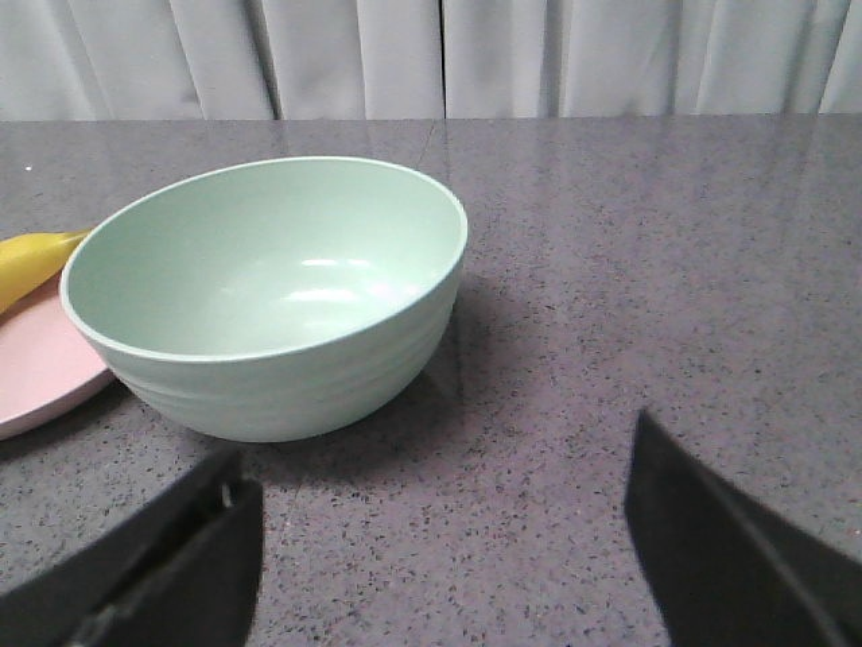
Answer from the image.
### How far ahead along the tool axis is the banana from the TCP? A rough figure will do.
about 34cm

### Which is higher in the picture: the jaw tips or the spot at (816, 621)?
the jaw tips

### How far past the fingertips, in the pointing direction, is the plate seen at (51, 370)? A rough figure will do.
about 27cm

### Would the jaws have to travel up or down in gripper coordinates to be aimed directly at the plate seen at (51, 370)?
down

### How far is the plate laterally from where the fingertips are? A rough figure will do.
left: 23cm

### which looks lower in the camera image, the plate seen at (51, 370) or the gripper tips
the gripper tips

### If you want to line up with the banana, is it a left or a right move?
left

